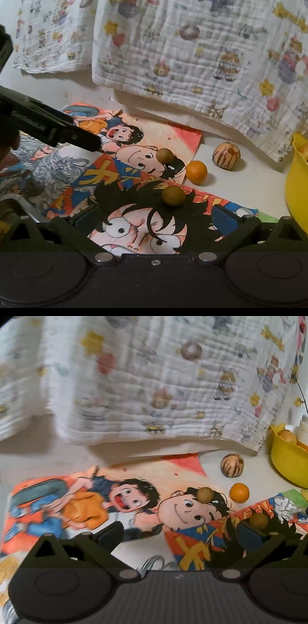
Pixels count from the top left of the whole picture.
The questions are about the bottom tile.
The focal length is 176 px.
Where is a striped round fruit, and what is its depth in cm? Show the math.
Location: (231, 465)
Endpoints: (220, 465), (244, 465)
Apparent size = 244 − 220 = 24 px
Real size ≈ 4.9 cm
Depth = focal length × real size / apparent size = 176 × 4.9 / 24 = 35.9 cm
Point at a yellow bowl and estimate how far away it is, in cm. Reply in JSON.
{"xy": [299, 467], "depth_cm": 32.2}
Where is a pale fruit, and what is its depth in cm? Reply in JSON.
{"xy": [287, 436], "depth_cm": 34.6}
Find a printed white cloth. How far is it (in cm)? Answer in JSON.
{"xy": [154, 387], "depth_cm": 22.0}
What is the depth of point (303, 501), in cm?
31.9
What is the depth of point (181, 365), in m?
0.22
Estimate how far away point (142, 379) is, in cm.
20.1
